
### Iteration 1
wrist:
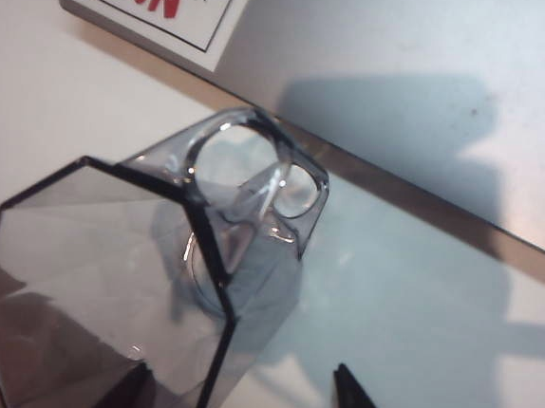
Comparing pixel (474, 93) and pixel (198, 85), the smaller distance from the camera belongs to pixel (474, 93).
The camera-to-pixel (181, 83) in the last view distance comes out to 22 cm.
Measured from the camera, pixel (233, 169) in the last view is 21 cm away.

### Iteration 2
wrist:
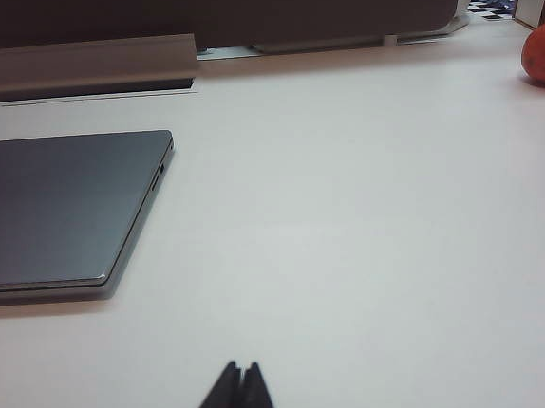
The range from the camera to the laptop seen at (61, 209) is 36 cm.
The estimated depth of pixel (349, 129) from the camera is 48 cm.
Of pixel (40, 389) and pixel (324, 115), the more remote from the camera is pixel (324, 115).
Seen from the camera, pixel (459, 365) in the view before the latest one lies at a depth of 18 cm.
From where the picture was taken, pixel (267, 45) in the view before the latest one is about 19 cm away.
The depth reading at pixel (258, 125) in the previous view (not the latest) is 20 cm.
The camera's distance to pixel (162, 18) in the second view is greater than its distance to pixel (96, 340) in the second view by 43 cm.
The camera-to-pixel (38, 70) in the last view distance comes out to 72 cm.
